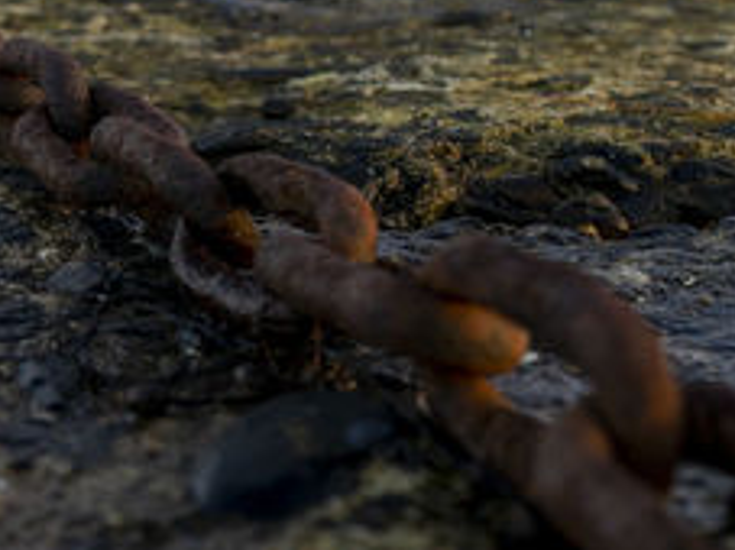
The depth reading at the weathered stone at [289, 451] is 55.0 cm.
